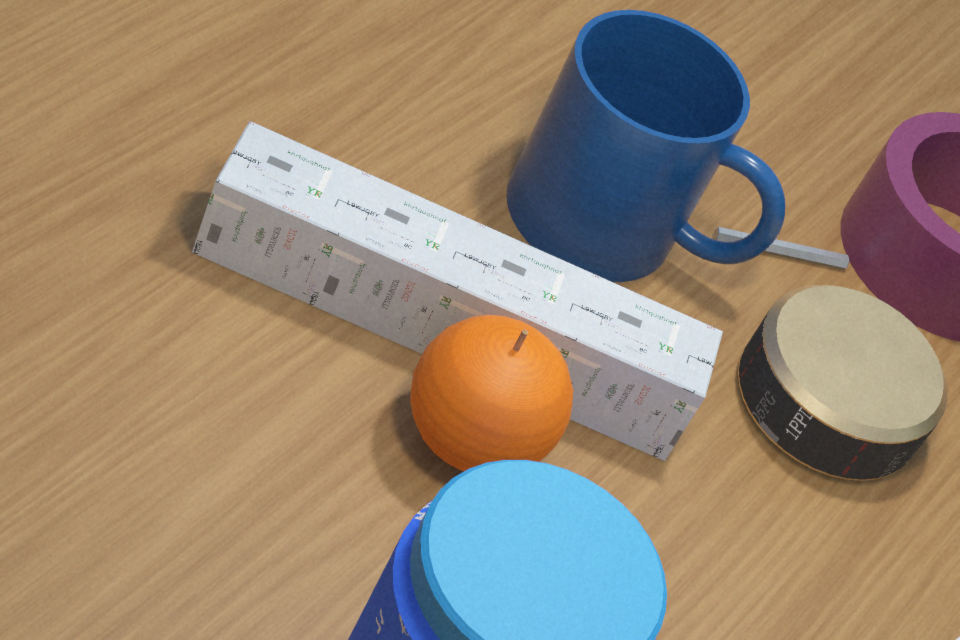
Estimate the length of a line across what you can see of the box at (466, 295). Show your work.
Real size: about 21.0 cm
Edge pixels: (215, 184), (702, 400)
Size in the image = sqrt((702 - 215)^2 + (400 - 184)^2) = 533 px
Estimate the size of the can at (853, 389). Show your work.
Real size: about 8.3 cm
Edge pixels: (759, 327), (926, 438)
Size in the image = sqrt((926 - 759)^2 + (438 - 327)^2) = 201 px
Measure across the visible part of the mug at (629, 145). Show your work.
Real size: about 11.1 cm
Edge pixels: (545, 105), (783, 218)
Size in the image = sqrt((783 - 545)^2 + (218 - 105)^2) = 263 px
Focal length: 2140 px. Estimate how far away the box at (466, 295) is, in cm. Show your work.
Distance from the camera = focal length * real size / size in the image = 2140 * 21.0 / 533 = 84.3 cm
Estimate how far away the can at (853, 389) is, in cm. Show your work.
Distance from the camera = focal length * real size / size in the image = 2140 * 8.3 / 201 = 88.4 cm
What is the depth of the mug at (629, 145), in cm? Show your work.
Distance from the camera = focal length * real size / size in the image = 2140 * 11.1 / 263 = 90.3 cm
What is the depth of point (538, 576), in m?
0.66
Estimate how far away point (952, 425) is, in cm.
94.6
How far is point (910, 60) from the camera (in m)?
1.12
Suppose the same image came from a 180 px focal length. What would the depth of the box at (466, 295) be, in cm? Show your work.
Distance from the camera = focal length * real size / size in the image = 180 * 21.0 / 533 = 7.1 cm
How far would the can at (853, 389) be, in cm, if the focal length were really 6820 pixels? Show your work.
Distance from the camera = focal length * real size / size in the image = 6820 * 8.3 / 201 = 281.6 cm
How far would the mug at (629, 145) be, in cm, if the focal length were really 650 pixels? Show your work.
Distance from the camera = focal length * real size / size in the image = 650 * 11.1 / 263 = 27.4 cm
